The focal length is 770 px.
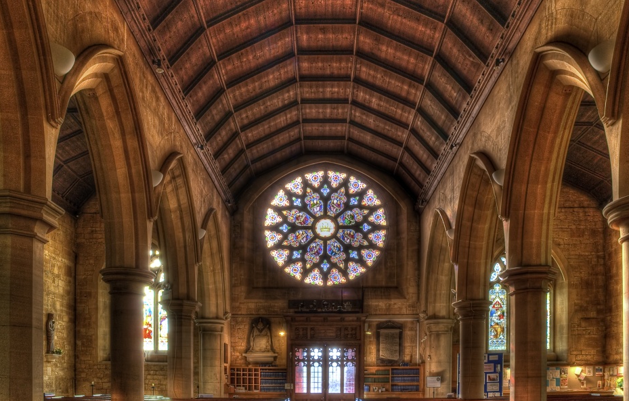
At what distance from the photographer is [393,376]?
22.0 meters

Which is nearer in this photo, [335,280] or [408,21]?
[408,21]

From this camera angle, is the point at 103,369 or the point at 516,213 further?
the point at 103,369

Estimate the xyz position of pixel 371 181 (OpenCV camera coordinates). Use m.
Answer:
(1.75, -0.58, 23.66)

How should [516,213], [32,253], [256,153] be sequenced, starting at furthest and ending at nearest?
[256,153] > [516,213] > [32,253]

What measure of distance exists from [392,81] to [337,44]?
5.08ft

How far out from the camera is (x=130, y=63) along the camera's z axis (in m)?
11.5

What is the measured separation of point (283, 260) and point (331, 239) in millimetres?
1607

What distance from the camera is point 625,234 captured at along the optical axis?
769cm

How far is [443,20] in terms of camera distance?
14.0m

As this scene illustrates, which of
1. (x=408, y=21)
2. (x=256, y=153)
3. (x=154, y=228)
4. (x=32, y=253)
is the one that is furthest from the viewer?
(x=256, y=153)

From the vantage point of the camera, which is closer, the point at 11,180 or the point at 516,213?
the point at 11,180

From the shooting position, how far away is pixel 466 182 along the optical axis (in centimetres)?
1551

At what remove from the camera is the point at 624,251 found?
308 inches

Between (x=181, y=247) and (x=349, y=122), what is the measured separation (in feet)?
22.7

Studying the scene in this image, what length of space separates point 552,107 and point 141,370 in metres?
7.42

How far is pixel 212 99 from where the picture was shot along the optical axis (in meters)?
16.7

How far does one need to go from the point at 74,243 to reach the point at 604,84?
1611cm

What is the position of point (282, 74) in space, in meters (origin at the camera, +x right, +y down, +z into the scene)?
(-0.76, -2.95, 18.06)

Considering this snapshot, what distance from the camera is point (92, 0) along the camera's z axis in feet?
32.3

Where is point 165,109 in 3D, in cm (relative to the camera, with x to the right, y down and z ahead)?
(-272, -165, 1406)

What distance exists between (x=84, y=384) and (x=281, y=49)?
10635mm

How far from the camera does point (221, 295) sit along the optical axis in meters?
21.0
